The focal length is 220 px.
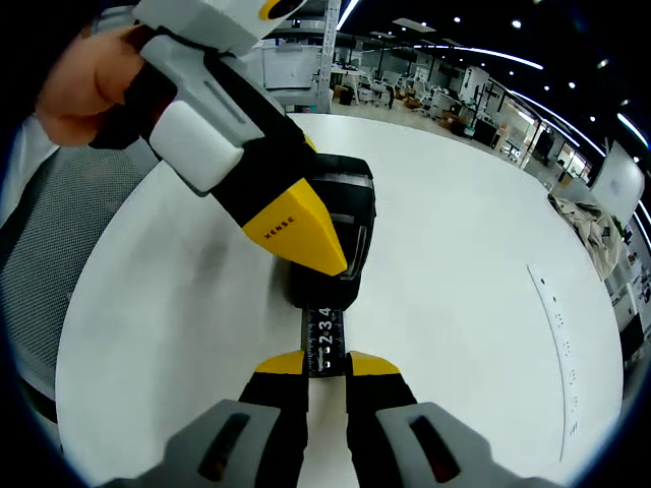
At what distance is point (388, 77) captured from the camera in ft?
11.907

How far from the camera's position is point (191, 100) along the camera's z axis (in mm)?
45

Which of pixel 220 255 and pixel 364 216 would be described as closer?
pixel 364 216

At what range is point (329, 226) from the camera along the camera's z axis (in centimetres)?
8.9

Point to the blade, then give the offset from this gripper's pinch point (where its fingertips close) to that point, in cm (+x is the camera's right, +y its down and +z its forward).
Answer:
(326,336), offset (-0.6, -1.3, -0.7)

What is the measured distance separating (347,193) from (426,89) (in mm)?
5488

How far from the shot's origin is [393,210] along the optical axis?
226 mm

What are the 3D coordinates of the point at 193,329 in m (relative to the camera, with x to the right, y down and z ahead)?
(-0.097, 0.056, 0.124)

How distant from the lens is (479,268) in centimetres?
18.6

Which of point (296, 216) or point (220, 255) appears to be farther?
point (220, 255)

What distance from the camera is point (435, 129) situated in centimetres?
313.7

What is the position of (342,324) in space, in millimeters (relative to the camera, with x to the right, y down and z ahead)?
(8, 45, 127)

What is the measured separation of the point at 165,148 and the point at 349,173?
8.8 cm

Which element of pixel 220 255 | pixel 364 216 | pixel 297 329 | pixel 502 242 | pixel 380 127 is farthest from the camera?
pixel 380 127

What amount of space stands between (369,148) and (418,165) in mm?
87

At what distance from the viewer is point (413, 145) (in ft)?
1.242

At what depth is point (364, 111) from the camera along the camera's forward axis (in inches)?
123.95

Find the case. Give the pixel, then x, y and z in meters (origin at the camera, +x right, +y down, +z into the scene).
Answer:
[327,289], at (-0.001, 0.023, 0.127)

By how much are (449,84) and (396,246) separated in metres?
6.129
